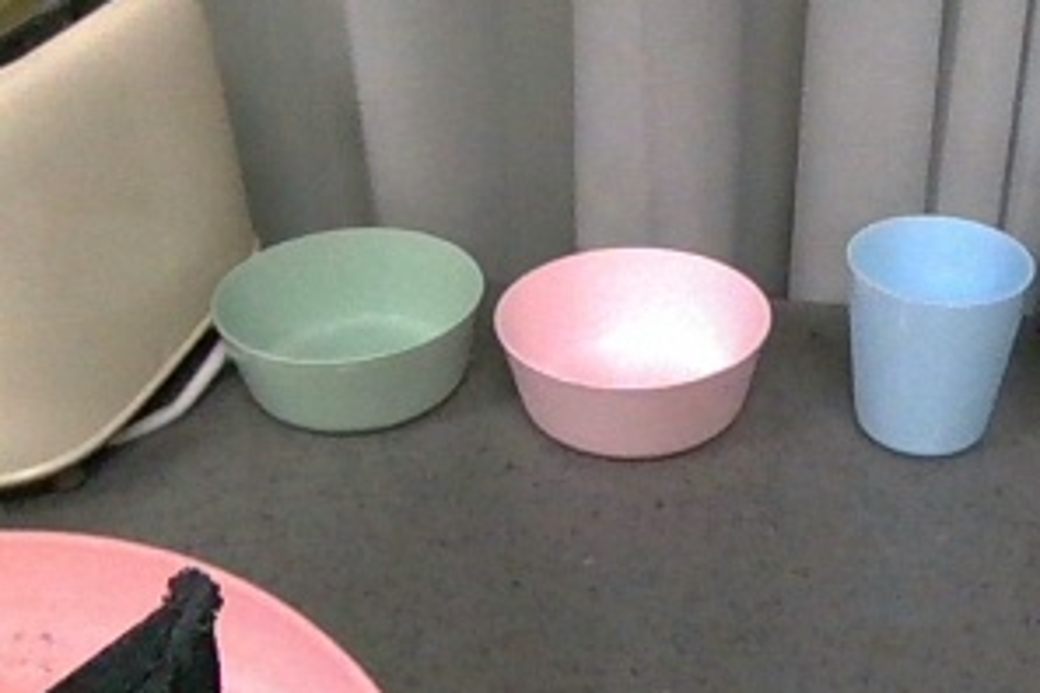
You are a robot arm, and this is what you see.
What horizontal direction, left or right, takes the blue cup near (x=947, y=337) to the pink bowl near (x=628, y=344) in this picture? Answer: Left
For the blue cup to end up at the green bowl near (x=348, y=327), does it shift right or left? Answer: Left
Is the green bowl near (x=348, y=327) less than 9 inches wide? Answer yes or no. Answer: Yes
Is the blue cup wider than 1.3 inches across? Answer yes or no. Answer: Yes
